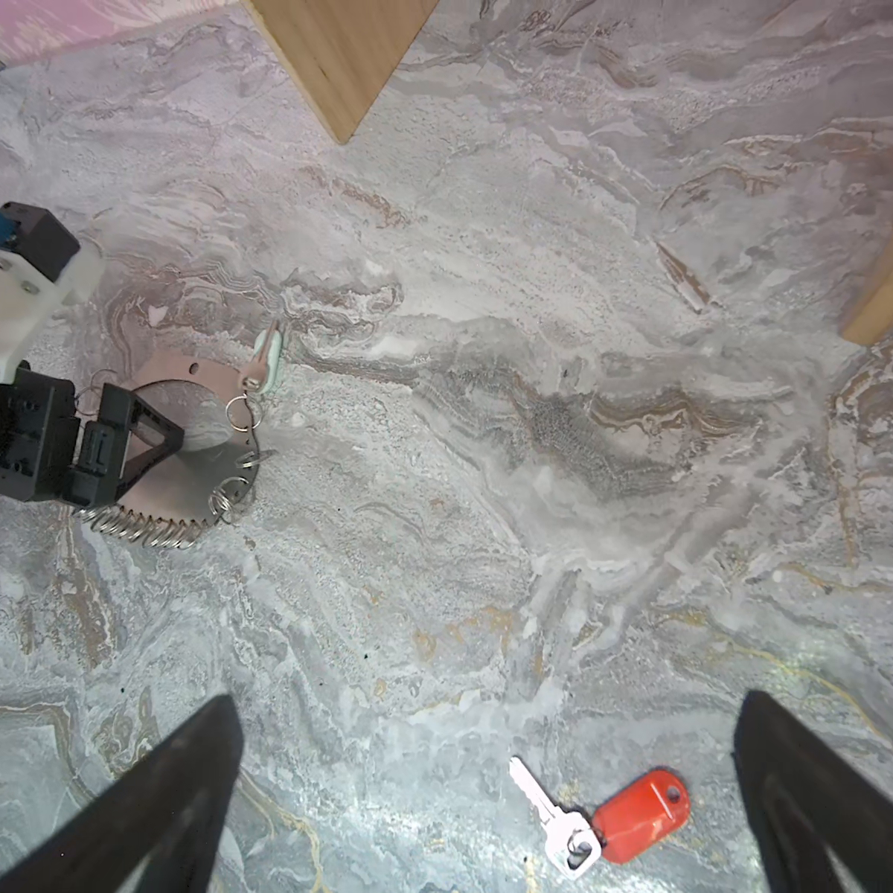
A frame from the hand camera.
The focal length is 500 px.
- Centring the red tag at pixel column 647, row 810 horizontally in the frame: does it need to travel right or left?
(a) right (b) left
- b
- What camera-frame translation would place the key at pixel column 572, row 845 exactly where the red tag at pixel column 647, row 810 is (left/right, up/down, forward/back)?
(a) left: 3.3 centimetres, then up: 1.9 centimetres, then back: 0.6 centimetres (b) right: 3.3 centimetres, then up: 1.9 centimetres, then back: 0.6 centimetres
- b
